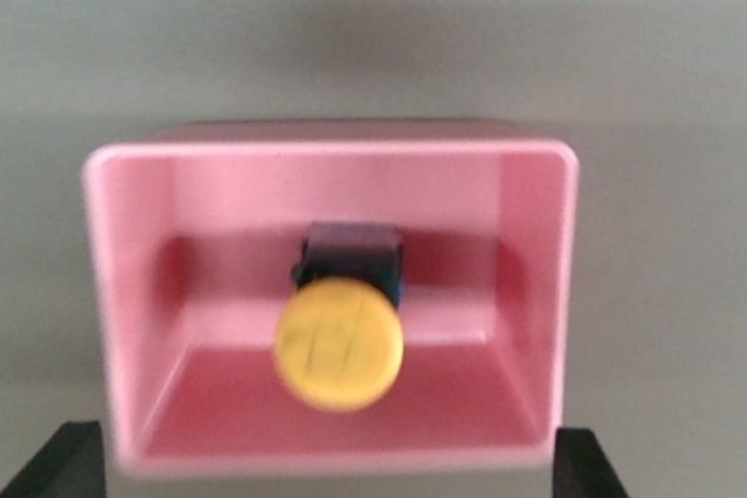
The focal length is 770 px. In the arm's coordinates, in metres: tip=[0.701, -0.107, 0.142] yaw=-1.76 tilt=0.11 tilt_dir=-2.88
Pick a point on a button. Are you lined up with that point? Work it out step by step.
Button: pixel (336, 348)
Where the gripper would land: (337, 327)
Offset right in the image ≈ 0.000 m
Offset up in the image ≈ -0.007 m
Image right, in the arm's axes = (cos(yaw), sin(yaw)) = (cos(-1.76), sin(-1.76)) = (-0.188, -0.982)
Image up, in the arm's axes = (-sin(yaw), cos(yaw)) = (0.982, -0.188)
Move = offset right · image right + offset up · image up = 0.000 · (-0.188, -0.982) + (-0.007) · (0.982, -0.188) = (-0.007, 0.001) m
Goal = tip + move = (0.701, -0.107) + (-0.007, 0.001) = (0.694, -0.106) m
Length of the move = √((-0.007)² + 0.001²) = 0.007 m
Lined up (within 0.02 m)? 0.007 < 0.02, so yes
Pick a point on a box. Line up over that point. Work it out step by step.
Box: pixel (127, 285)
Where the gripper would land: (337, 327)
Offset right in the image ≈ -0.065 m
Offset up in the image ≈ 0.007 m
Image right, in the arm's axes = (cos(yaw), sin(yaw)) = (cos(-1.76), sin(-1.76)) = (-0.188, -0.982)
Image up, in the arm's axes = (-sin(yaw), cos(yaw)) = (0.982, -0.188)
Move = offset right · image right + offset up · image up = -0.065 · (-0.188, -0.982) + 0.007 · (0.982, -0.188) = (0.019, 0.063) m
Goal = tip + move = (0.701, -0.107) + (0.019, 0.063) = (0.720, -0.044) m
Length of the move = √(0.019² + 0.063²) = 0.066 m
Lined up before moving (within 0.02 m)? 0.066 ≥ 0.02, so no
